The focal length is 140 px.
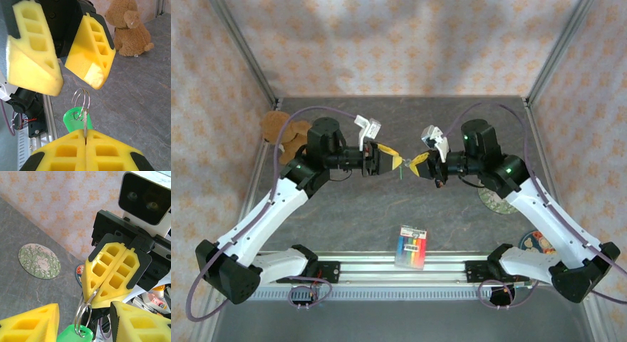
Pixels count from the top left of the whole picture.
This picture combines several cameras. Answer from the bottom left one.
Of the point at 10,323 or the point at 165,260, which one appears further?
the point at 165,260

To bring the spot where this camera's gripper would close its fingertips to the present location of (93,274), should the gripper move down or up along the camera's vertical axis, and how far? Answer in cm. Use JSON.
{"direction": "up", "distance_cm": 1.8}

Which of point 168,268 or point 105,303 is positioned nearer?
point 105,303

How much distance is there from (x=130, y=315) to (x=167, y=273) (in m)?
0.11

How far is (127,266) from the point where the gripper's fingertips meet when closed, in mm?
59

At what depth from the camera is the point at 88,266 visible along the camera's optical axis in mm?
132

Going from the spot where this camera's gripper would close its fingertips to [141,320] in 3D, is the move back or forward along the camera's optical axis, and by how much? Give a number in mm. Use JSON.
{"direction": "back", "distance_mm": 23}

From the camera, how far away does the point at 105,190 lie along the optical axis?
625mm

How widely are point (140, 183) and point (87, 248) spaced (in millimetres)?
691

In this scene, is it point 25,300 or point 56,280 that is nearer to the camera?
point 25,300

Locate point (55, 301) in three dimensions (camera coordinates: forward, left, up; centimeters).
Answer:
(49.3, 10.5, -16.1)

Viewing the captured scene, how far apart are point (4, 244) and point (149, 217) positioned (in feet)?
1.72

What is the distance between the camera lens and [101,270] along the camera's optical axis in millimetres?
133

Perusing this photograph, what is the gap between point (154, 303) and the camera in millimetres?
890

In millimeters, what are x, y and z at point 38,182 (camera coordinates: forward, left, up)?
(666, 227, 357)

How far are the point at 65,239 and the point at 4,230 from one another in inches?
12.42

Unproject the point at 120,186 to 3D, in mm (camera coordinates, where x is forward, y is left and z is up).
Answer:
(607, -149, 303)

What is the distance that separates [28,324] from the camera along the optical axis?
0.07 m

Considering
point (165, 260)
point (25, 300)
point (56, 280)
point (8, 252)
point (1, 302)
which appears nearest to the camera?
point (165, 260)

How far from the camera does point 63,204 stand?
2.282 ft

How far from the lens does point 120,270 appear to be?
0.13 meters

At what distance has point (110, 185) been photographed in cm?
61.3

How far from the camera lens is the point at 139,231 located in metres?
0.15

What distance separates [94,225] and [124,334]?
13.4 centimetres

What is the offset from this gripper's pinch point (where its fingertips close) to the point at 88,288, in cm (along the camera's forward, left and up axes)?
(3.1, -0.2, 0.6)

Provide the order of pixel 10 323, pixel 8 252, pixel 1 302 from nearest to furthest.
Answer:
1. pixel 10 323
2. pixel 1 302
3. pixel 8 252

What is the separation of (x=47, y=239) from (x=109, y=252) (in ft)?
1.95
